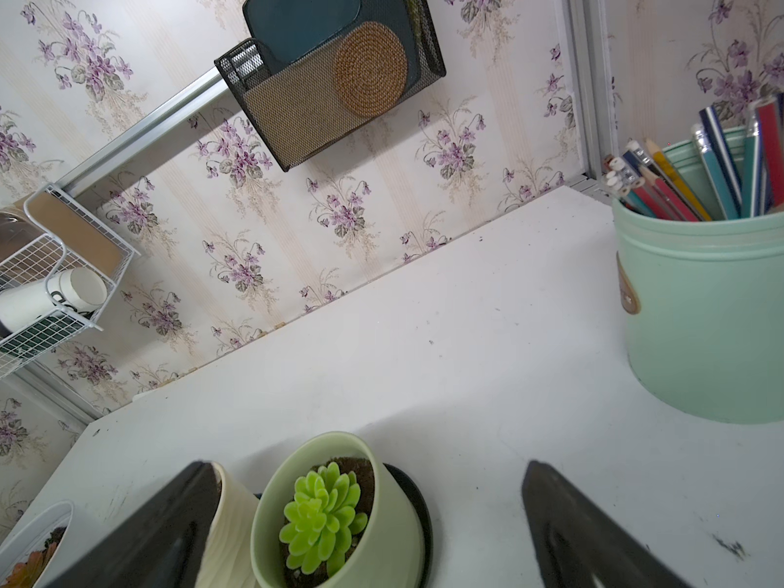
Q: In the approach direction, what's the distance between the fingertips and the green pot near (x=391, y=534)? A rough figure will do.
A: 6 centimeters
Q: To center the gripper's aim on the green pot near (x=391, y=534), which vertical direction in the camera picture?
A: down
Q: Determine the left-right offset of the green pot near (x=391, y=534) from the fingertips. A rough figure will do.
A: right 2 centimeters
